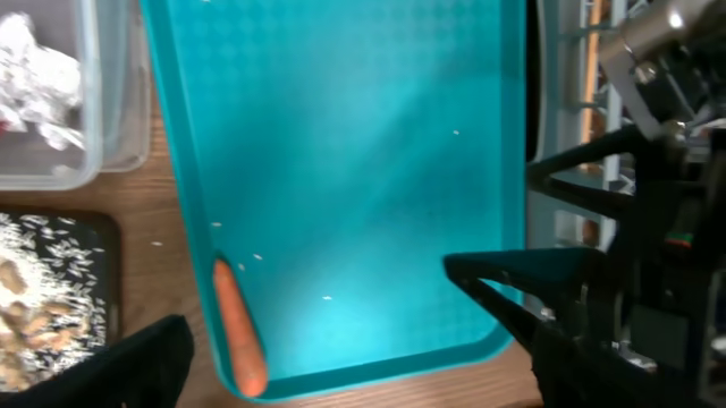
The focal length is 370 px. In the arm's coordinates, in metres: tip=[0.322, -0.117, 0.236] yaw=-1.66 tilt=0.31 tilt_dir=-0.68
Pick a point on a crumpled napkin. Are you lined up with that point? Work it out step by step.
Crumpled napkin: pixel (33, 68)
Spot straight below the gripper: (316, 188)
Gap right in the picture ≈ -0.194 m
Gap up in the picture ≈ 0.091 m
Picture right, in the arm's axes = (cos(yaw), sin(yaw)) = (cos(-1.66), sin(-1.66)) = (-0.089, -0.996)
Picture up, in the arm's axes = (-sin(yaw), cos(yaw)) = (0.996, -0.089)
Move = gap right · picture right + gap up · picture up = -0.194 · (-0.089, -0.996) + 0.091 · (0.996, -0.089) = (0.108, 0.185) m
New position = tip + move = (0.322, -0.117) + (0.108, 0.185) = (0.430, 0.068) m
Length of the move = √(0.108² + 0.185²) = 0.214 m
Lined up (within 0.02 m)? 0.214 ≥ 0.02, so no
